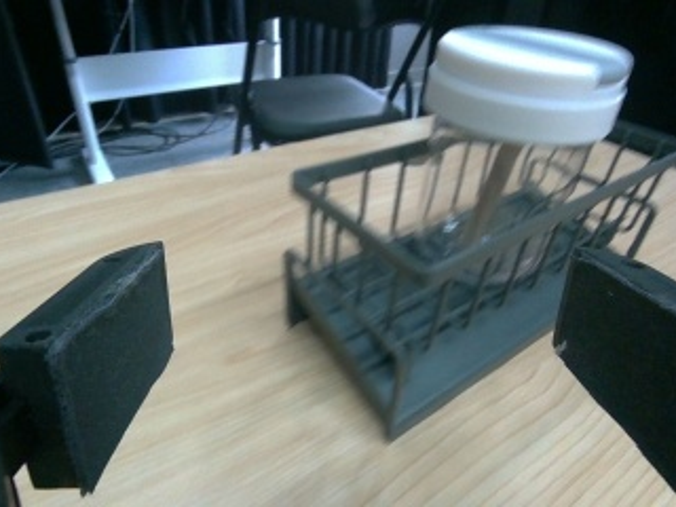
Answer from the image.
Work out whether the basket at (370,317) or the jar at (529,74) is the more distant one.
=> The basket.
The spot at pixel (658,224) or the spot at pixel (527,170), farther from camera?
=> The spot at pixel (658,224).
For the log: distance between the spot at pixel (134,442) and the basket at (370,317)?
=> 12.8 cm.
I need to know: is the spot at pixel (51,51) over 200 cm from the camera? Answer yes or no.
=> No.
